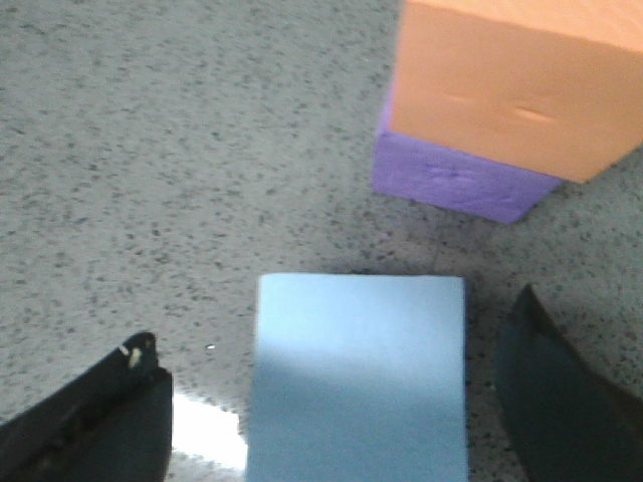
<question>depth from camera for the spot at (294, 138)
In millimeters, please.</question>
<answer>222</answer>
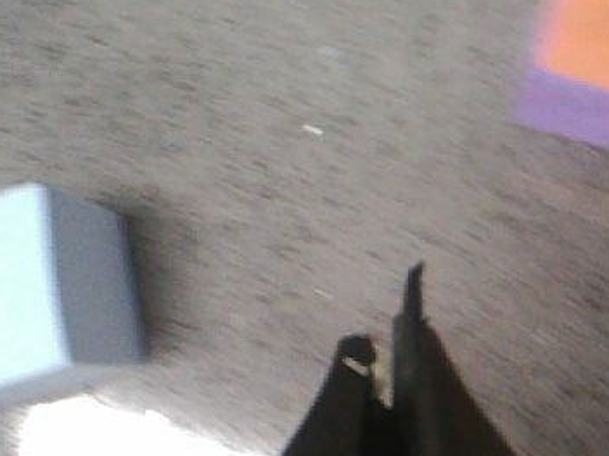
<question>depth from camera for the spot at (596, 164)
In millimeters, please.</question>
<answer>299</answer>
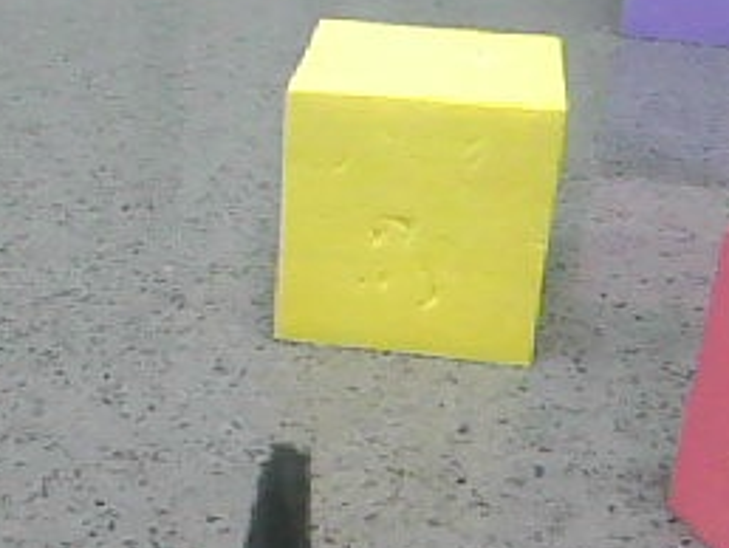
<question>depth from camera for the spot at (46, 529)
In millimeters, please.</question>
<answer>251</answer>
